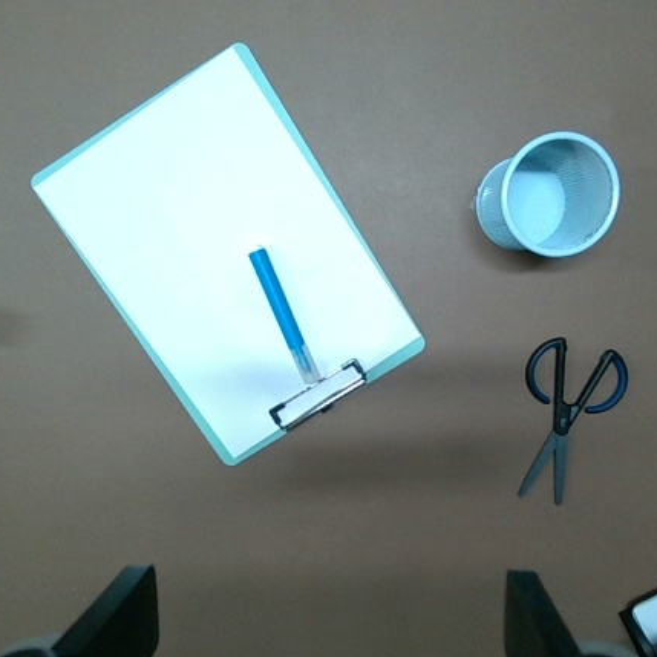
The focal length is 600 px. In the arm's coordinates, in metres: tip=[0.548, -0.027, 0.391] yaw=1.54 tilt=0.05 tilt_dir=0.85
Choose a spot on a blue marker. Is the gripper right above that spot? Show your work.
Blue marker: at (277, 314)
Where the gripper would land: (345, 374)
Offset right in the picture ≈ -0.059 m
Offset up in the picture ≈ 0.056 m
Picture right, in the arm's axes = (cos(yaw), sin(yaw)) = (cos(1.54), sin(1.54)) = (0.031, 1.000)
Picture up, in the arm's axes = (-sin(yaw), cos(yaw)) = (-1.000, 0.031)
Move = offset right × picture right + offset up × picture up = -0.059 × (0.031, 1.000) + 0.056 × (-1.000, 0.031) = (-0.058, -0.057) m
Target = tip + move = (0.548, -0.027) + (-0.058, -0.057) = (0.490, -0.084) m
Distance to move = √((-0.058)² + (-0.057)²) = 0.081 m
Lined up (within 0.02 m)? 0.081 ≥ 0.02, so no
